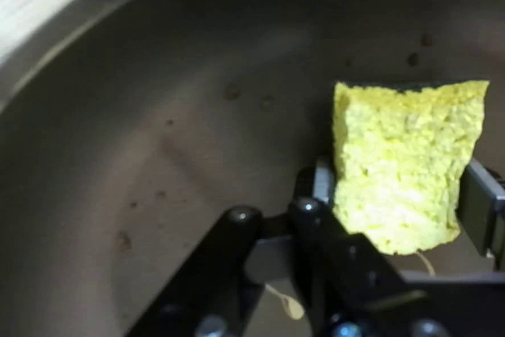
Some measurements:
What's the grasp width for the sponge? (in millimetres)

45 mm.

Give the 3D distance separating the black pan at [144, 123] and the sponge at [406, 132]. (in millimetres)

94 mm.

